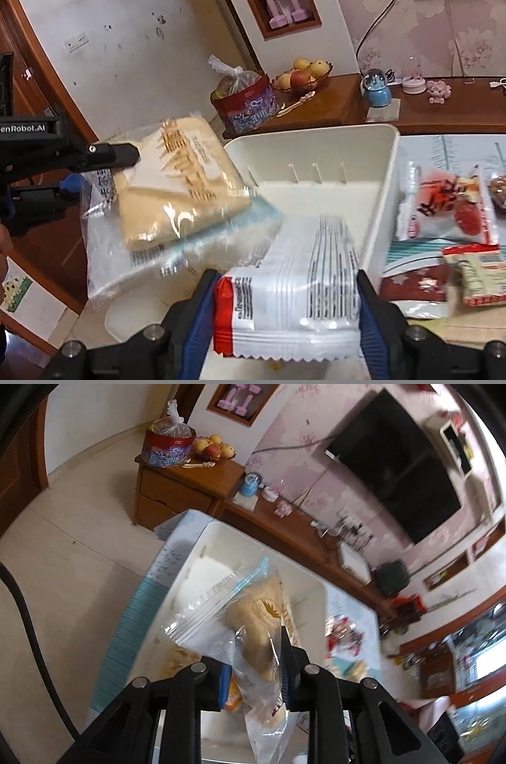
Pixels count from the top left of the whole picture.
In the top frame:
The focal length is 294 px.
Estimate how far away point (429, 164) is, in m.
0.366
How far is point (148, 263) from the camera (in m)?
0.183
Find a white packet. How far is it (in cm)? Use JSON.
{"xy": [298, 290], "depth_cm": 10.2}
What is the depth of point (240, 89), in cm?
103.5
